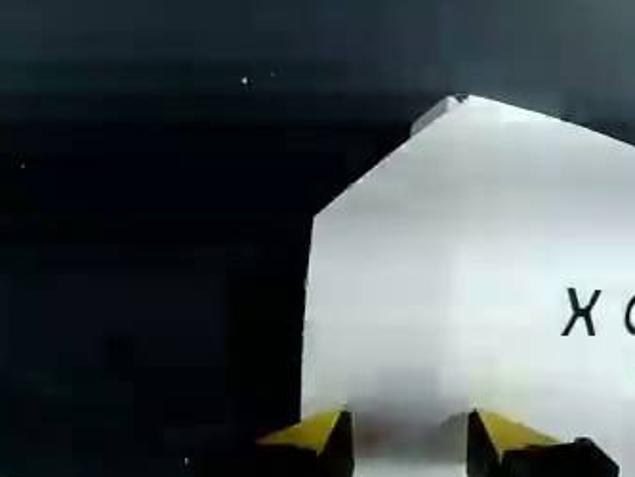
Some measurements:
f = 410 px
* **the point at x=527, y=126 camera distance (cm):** 10.1
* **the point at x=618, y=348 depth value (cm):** 10.4
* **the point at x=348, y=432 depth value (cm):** 10.6
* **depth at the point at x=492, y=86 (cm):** 13.7
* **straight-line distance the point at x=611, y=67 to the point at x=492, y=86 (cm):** 6.9
